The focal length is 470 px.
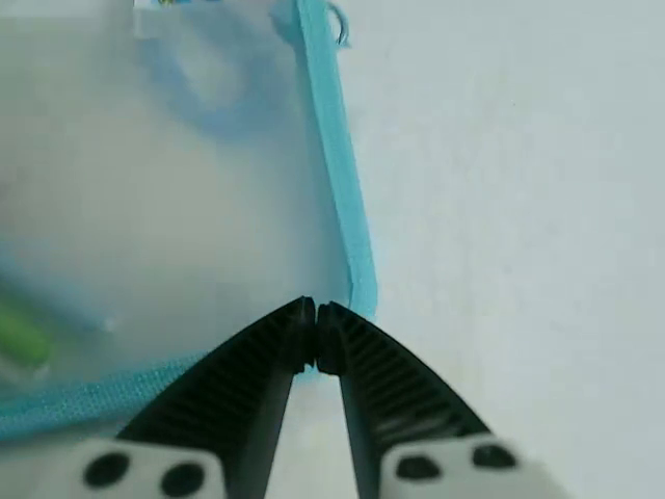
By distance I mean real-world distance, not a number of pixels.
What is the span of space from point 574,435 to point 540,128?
12.9 cm

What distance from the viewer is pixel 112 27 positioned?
193 millimetres

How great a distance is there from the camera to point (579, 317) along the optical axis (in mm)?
193

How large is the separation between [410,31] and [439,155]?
62 millimetres

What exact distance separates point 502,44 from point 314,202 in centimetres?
11.9

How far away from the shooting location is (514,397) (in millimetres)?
182

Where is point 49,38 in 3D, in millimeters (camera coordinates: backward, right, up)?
(-187, -117, 84)

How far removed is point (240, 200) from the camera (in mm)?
185

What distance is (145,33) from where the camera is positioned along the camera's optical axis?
19.5 centimetres

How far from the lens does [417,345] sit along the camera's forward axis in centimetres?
17.9

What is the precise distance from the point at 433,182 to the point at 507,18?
0.098 meters

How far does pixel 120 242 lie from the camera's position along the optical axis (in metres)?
0.172

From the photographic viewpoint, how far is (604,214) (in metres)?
0.206

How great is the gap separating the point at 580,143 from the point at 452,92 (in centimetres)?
6.3

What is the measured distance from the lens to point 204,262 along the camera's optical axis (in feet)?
0.577

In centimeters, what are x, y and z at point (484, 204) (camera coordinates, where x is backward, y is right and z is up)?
(-19.6, 6.0, 1.9)

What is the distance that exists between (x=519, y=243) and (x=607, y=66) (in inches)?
4.28

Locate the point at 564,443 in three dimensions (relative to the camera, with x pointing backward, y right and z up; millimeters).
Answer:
(-178, 84, -73)
